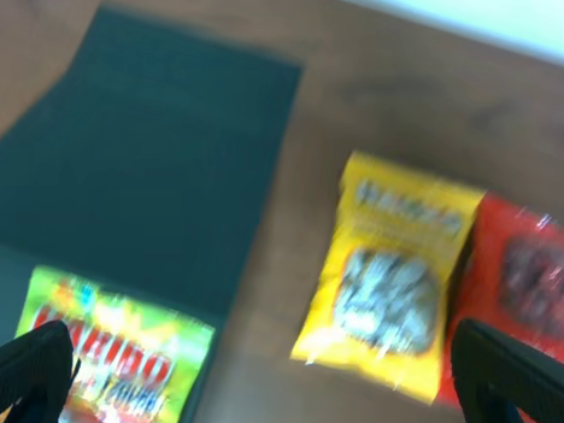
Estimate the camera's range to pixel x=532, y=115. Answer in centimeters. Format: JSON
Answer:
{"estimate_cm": 38.8}
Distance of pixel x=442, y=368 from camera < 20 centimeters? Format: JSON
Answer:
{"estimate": false}
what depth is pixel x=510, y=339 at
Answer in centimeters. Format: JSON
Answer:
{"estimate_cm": 8.4}
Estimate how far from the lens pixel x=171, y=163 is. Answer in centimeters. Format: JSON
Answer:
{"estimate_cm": 29.9}
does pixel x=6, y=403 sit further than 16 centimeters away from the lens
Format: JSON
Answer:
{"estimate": false}
